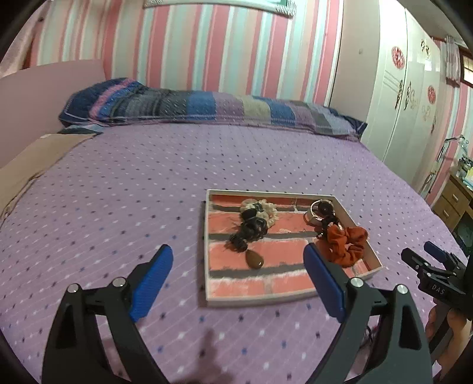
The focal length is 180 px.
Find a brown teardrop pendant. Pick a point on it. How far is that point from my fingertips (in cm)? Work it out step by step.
Where the fingertips would meet: at (236, 241), depth: about 13.1 cm
Brown teardrop pendant: at (255, 260), depth: about 28.3 cm
Forward = object depth - fingertip depth = 28.3 - 13.1 = 15.2 cm
Right of the fingertips: about 3.0 cm
Down from the fingertips: about 7.4 cm
Straight-line distance = sqrt(forward^2 + right^2 + down^2) = sqrt(15.2^2 + 3.0^2 + 7.4^2) = 17.2 cm
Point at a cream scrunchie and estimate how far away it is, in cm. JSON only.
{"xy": [267, 211], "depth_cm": 37.6}
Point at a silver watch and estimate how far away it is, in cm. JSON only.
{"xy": [315, 210], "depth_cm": 40.9}
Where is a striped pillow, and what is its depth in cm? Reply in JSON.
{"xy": [207, 106], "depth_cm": 93.9}
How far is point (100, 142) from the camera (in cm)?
63.8
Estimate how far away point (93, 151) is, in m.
0.564
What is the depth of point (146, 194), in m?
0.404
